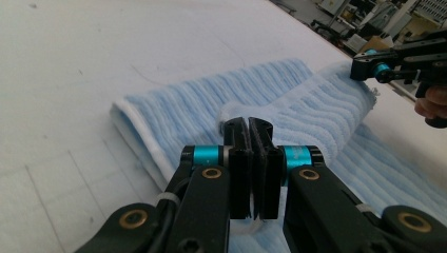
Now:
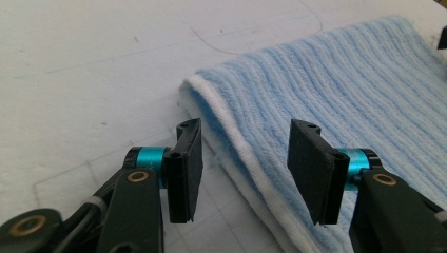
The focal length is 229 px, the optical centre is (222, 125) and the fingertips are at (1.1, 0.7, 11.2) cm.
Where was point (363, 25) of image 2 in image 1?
[268, 64]
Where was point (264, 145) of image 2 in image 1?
[177, 150]
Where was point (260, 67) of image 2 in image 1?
[178, 94]
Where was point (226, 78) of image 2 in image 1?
[146, 101]
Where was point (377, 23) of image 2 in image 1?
[280, 63]
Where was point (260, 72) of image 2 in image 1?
[178, 97]
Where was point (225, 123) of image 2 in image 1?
[142, 134]
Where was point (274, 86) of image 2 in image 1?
[190, 107]
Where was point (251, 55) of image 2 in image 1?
[172, 85]
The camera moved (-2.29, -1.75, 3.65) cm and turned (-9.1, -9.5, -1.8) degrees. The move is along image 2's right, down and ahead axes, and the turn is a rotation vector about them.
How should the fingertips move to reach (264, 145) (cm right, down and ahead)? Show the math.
In image 1: (177, 150)
Lens distortion: small
Without the rotation = (177, 150) rotated by (9.1, 9.5, 1.8) degrees = (216, 113)
Parallax in x = 216 - 264 = -48 px
Pixels from centre = 216 - 222 = -6 px
Depth = (focal length * move right - pixels from centre * move ahead) / parallax = (229 * (-2.29) - (-6) * 3.65) / (-48) = (-524.41 - (-21.9)) / (-48) = -502.51 / (-48) = 10.5 cm
Right of the camera = (x - centre x) * depth / focal length = (264 - 222) * 10.5 / 229 = 1.9 cm
Down from the camera = (y - centre y) * depth / focal length = (145 - 125) * 10.5 / 229 = 0.9 cm
From the fingertips = (right, down, depth) - fingertips = (1.9, 0.9, 10.5) - (1.1, 0.7, 11.2) = (0.8, 0.2, -0.7) cm
Between the fingers? yes
